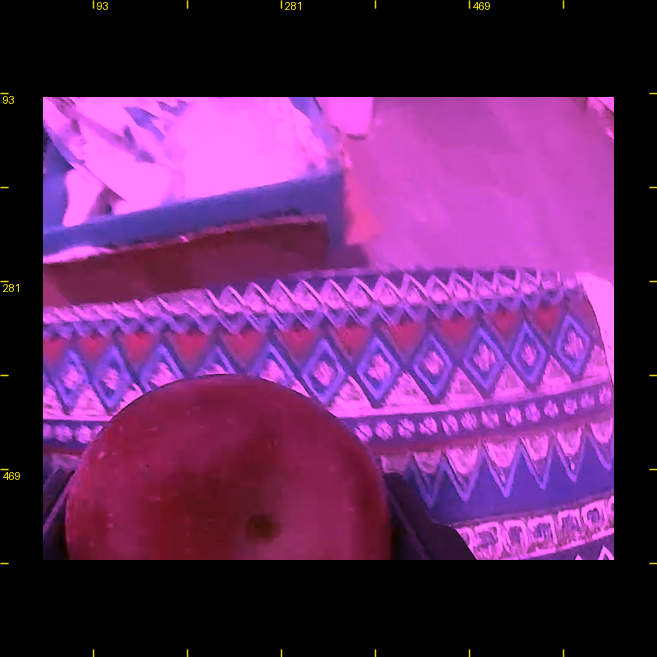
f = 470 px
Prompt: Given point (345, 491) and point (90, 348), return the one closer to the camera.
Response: point (345, 491)

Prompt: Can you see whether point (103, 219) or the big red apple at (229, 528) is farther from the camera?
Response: point (103, 219)

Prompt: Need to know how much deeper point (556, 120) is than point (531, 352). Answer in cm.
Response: 94.6

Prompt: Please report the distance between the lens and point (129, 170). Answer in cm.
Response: 47.6

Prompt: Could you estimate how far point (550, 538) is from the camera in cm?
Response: 23.7

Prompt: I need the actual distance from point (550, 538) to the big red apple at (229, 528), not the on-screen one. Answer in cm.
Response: 23.8

